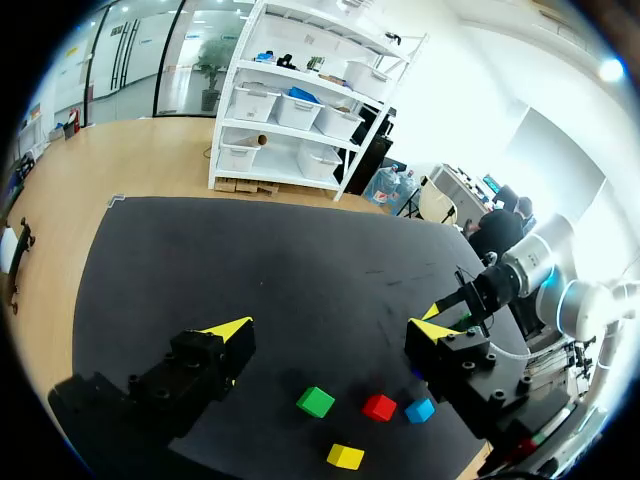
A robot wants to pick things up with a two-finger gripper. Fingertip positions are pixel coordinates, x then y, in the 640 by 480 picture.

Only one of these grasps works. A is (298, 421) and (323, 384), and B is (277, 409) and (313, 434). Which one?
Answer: A

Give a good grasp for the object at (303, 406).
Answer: [[293, 389], [328, 413]]

